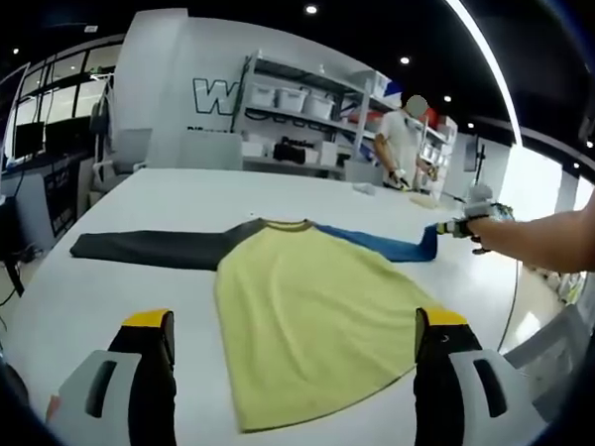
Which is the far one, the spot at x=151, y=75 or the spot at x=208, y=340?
That's the spot at x=151, y=75.
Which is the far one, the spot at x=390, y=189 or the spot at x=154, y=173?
That's the spot at x=390, y=189.
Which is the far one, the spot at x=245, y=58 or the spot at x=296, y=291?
That's the spot at x=245, y=58.
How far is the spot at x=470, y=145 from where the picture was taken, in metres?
About 1.54 m from the camera.
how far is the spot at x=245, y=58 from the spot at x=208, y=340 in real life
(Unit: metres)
About 2.90 m, straight-line.
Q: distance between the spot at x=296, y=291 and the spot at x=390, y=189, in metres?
About 1.44 m.
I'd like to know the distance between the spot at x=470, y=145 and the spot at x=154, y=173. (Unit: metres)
Estimated: 2.64 m.
